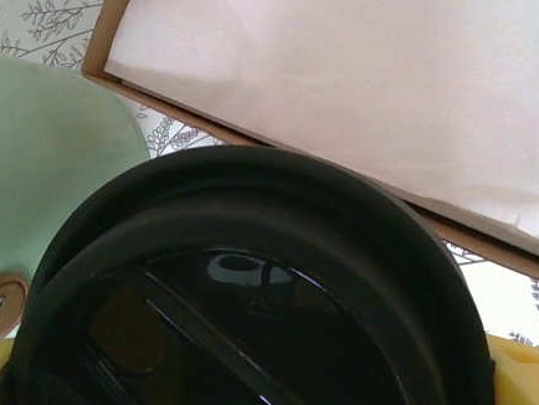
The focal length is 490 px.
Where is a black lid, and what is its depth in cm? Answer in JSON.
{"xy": [241, 311], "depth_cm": 7.5}
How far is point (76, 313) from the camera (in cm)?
7.8
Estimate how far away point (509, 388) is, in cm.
7.3
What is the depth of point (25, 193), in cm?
12.8
